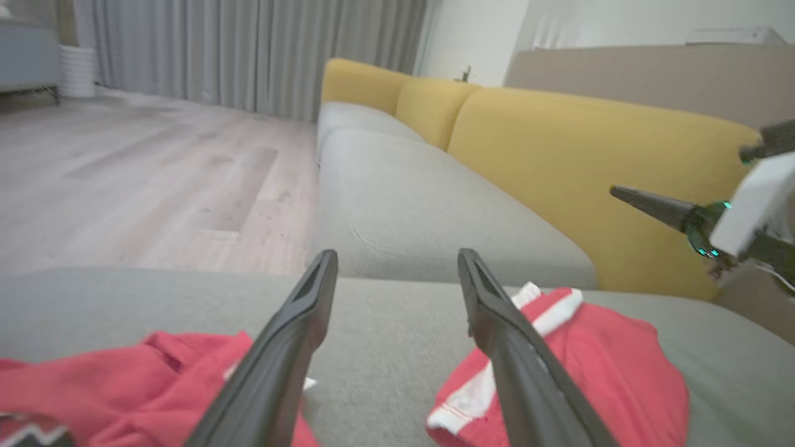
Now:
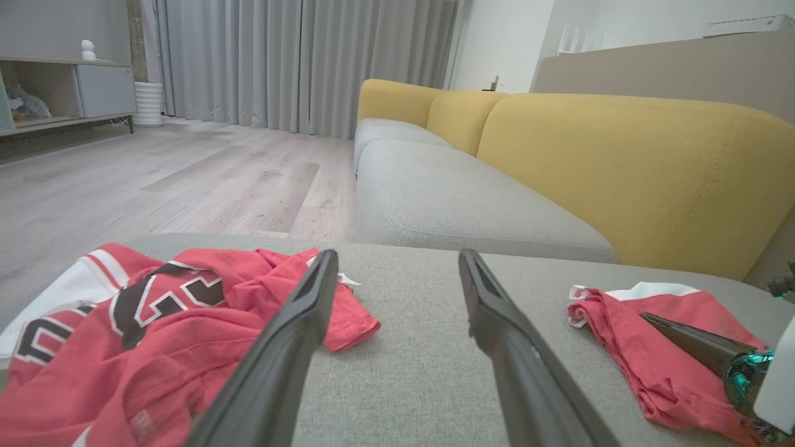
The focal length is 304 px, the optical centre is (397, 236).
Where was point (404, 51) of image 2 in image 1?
[373, 31]
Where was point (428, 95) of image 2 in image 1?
[397, 81]
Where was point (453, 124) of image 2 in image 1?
[424, 114]
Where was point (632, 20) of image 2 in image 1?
[608, 18]
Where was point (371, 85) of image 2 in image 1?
[336, 65]
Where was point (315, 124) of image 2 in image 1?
[274, 103]
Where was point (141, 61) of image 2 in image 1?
[70, 21]
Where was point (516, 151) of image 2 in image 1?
[490, 150]
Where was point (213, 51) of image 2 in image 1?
[158, 15]
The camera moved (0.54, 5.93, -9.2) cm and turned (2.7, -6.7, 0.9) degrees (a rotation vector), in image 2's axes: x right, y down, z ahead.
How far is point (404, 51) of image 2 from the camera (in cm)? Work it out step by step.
Match in image 1: (373, 31)
Lens distortion: small
With the camera's turn undone = (373, 31) rotated by (-2.7, 6.7, -0.9) degrees = (406, 52)
Parallax in x = 406 − 404 = 2 px, too small to triangulate
Depth by eye ≈ 325.8 cm
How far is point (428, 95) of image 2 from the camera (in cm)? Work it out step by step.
Match in image 1: (397, 81)
Lens distortion: small
With the camera's turn undone = (397, 81) rotated by (-2.7, 6.7, -0.9) degrees = (430, 97)
Parallax in x = 430 − 428 = 2 px, too small to triangulate
Depth by eye ≈ 260.9 cm
